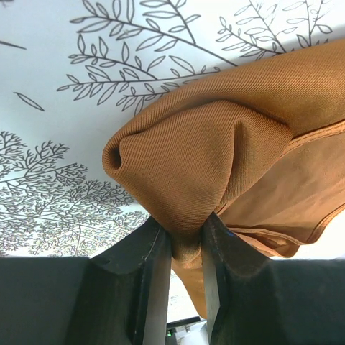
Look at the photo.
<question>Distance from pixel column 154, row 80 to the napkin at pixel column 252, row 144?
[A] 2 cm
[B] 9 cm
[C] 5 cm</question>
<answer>C</answer>
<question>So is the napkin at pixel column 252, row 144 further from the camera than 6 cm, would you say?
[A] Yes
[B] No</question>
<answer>A</answer>
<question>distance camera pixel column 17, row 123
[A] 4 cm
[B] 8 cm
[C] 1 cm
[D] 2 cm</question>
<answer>B</answer>
